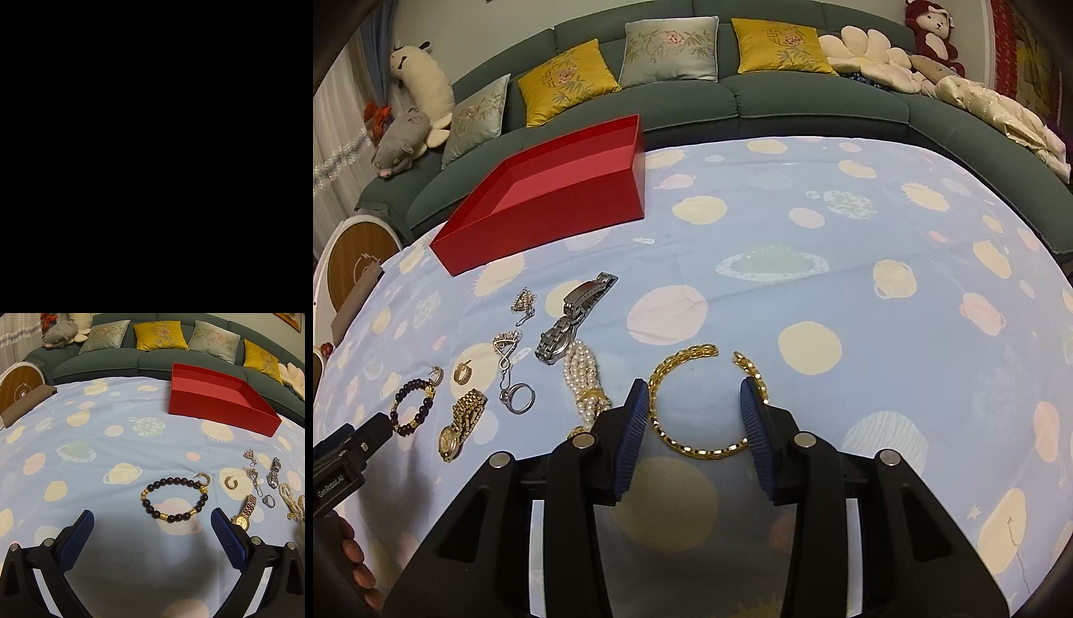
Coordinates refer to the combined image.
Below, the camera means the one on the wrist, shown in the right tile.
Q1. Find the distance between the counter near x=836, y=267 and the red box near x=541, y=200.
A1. 236 mm

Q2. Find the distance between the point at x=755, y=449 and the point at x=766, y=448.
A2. 16 mm

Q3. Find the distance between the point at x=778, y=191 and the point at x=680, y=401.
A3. 210 mm

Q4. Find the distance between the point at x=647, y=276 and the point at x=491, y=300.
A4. 142 mm

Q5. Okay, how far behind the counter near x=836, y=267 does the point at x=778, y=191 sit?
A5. 71 mm

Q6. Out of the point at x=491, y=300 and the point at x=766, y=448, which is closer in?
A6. The point at x=766, y=448

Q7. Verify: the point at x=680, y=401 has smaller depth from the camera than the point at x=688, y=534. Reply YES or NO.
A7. NO

